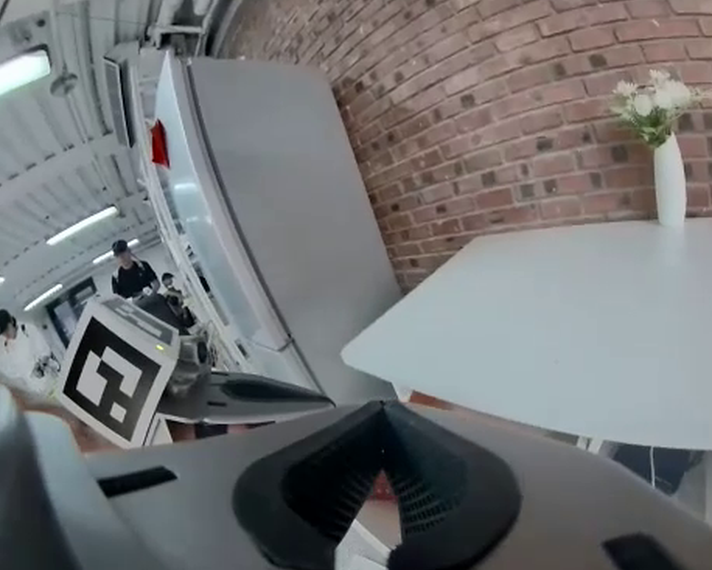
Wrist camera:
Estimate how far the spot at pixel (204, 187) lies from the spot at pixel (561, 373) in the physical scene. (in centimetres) Roughly 69.1 cm.
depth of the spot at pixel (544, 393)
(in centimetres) Roughly 15.2 cm.
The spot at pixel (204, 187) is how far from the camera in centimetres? Roughly 47.5 cm.
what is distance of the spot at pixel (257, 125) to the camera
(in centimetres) Roughly 55.9 cm.
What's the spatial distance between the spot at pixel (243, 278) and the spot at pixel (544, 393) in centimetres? Roughly 59.2 cm.
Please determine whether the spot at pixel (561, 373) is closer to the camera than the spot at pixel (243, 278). Yes.
